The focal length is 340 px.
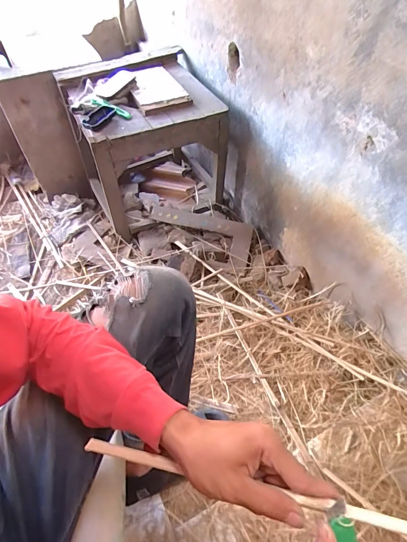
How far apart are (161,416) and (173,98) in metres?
0.97

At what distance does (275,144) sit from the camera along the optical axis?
0.96 m

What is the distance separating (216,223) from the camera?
1241 mm

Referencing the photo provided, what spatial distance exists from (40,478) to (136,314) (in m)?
0.23

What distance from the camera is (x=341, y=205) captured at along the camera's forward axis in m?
0.83

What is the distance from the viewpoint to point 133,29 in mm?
1511

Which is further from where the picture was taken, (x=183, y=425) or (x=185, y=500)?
(x=185, y=500)

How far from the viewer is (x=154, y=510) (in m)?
0.73

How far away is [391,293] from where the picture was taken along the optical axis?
80.7 cm

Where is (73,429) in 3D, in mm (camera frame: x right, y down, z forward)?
(-168, 206, 438)

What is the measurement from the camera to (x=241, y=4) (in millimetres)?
856

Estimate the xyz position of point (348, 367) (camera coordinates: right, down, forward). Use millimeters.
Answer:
(382, 253, 892)

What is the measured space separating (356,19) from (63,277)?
41.36 inches

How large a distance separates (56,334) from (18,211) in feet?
3.97

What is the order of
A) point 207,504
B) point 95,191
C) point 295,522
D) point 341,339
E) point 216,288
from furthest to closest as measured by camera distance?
point 95,191 > point 216,288 > point 341,339 > point 207,504 > point 295,522

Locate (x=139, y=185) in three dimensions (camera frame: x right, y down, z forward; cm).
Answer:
(-27.8, -37.3, 148.0)

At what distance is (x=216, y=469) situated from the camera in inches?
11.66

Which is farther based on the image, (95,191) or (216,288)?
(95,191)

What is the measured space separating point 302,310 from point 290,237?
0.25 m

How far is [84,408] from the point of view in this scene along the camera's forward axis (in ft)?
1.24

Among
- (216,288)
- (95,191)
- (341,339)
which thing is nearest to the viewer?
(341,339)

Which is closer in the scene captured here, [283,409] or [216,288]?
[283,409]

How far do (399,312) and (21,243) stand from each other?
1245 mm
